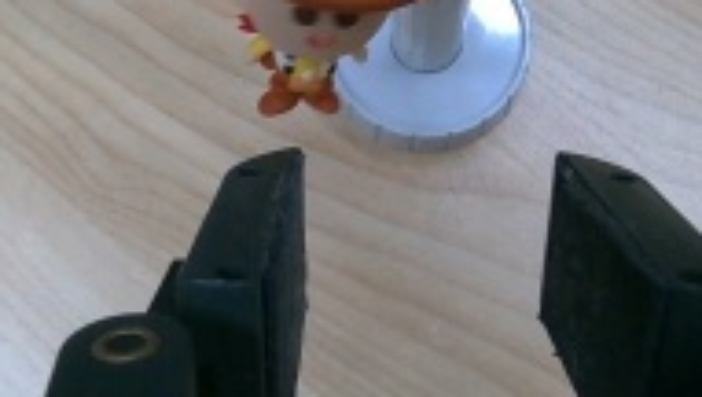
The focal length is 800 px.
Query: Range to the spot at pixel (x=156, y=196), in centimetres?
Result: ~23.2 cm
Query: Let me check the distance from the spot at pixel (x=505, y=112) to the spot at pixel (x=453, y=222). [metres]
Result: ~0.035 m
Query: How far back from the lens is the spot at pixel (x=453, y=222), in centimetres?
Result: ~22.8 cm
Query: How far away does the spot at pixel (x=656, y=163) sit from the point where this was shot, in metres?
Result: ~0.229 m
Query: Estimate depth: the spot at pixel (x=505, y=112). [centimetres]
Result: ~22.7 cm
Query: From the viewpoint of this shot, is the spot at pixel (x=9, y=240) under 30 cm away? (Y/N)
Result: Y
